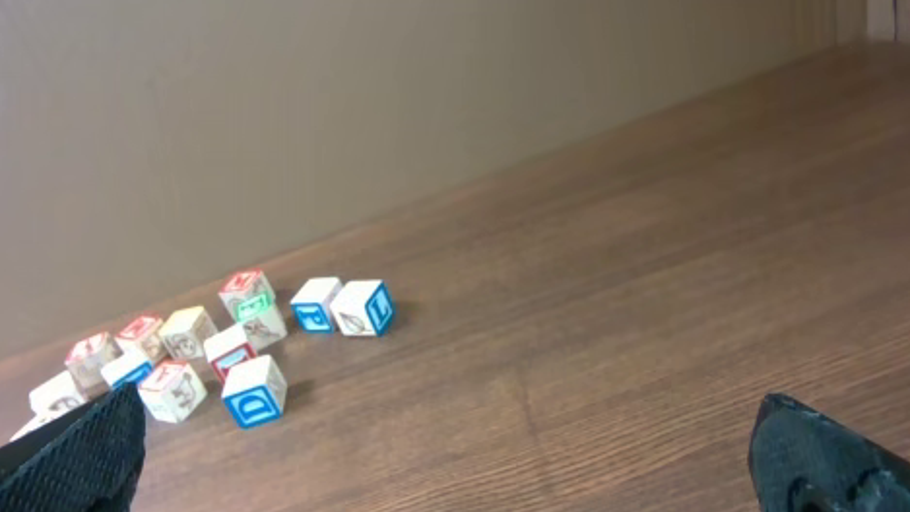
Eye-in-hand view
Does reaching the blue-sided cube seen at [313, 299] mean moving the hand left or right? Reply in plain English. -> To reach the blue-sided cube seen at [313, 299], the hand has to go left.
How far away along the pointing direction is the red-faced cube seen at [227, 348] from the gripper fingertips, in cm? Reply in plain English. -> The red-faced cube seen at [227, 348] lies ahead of the gripper tips, along the gripper axis, by 29.1cm.
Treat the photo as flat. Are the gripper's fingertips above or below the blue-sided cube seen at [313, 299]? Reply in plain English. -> In the photo, the gripper's fingertips are below the blue-sided cube seen at [313, 299].
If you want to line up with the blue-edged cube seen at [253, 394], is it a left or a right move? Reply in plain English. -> Measured against the claw, the blue-edged cube seen at [253, 394] lies left.
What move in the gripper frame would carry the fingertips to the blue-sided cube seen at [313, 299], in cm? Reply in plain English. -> In the end effector's own frame, reaching the blue-sided cube seen at [313, 299] takes a move of 10.4cm to the left, 20.0cm down and 32.7cm forward.
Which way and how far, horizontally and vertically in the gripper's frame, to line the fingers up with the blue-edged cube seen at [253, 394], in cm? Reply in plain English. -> The in-plane displacement from the gripper axis to the blue-edged cube seen at [253, 394] amounts to 12.6cm to the left and 21.4cm down.
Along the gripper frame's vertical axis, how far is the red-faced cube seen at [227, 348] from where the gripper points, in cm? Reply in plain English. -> The gripper's vertical error to the red-faced cube seen at [227, 348], expressed in its own frame, is 21.8cm down.
